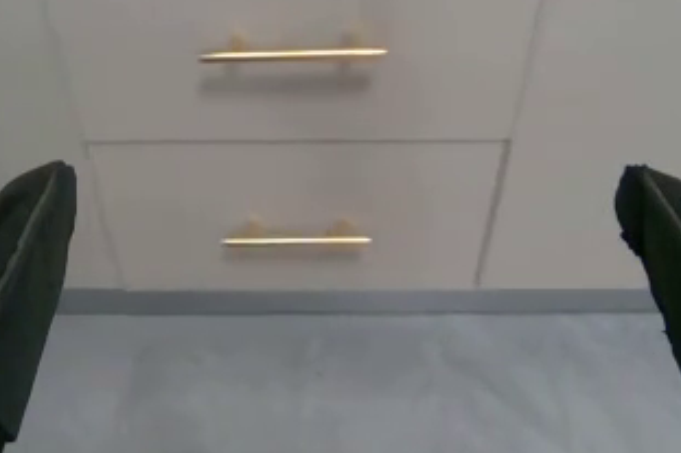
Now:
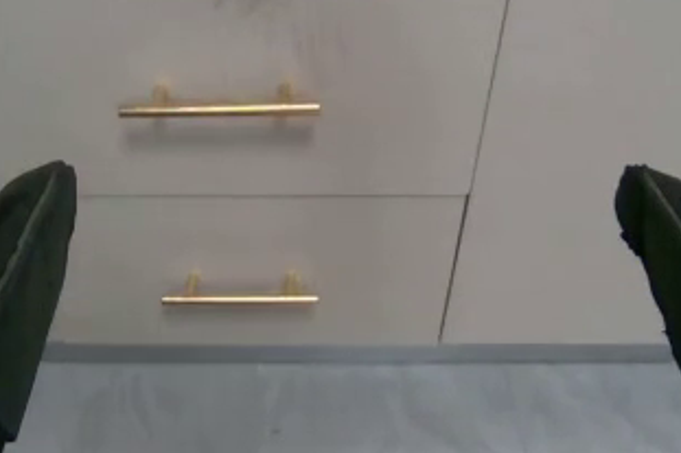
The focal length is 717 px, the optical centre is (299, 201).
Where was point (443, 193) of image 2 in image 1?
[485, 138]
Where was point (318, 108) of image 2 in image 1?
[379, 53]
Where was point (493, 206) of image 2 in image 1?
[530, 155]
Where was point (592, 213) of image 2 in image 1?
[620, 162]
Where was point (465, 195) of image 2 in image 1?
[505, 140]
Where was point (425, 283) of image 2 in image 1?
[463, 233]
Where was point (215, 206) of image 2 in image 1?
[274, 154]
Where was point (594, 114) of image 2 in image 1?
[625, 65]
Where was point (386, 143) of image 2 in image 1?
[435, 92]
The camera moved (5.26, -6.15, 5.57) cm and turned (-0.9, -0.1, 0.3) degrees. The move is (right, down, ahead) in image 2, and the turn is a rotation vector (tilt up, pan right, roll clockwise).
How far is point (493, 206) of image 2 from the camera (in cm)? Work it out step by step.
Same point in image 1: (530, 155)
Lens distortion: small
Without the rotation = (530, 155) rotated by (0.9, 0.1, -0.3) degrees = (531, 142)
Disparity in y = 142 - 206 = -64 px
Pixels from centre = 142 - 201 = -59 px
Depth = (focal length × move down - pixels from centre × move ahead) / disparity = (717 × (-6.15) - (-59) × 5.57) / (-64) = (-4409.55 - (-328.63)) / (-64) = -4080.92 / (-64) = 63.8 cm
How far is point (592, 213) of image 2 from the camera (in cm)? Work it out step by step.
Same point in image 1: (620, 162)
Lens distortion: small
Without the rotation = (620, 162) rotated by (0.9, 0.1, -0.3) degrees = (622, 149)
Disparity in y = 149 - 213 = -64 px
Pixels from centre = 149 - 201 = -52 px
Depth = (focal length × move down - pixels from centre × move ahead) / disparity = (717 × (-6.15) - (-52) × 5.57) / (-64) = (-4409.55 - (-289.64)) / (-64) = -4119.91 / (-64) = 64.4 cm
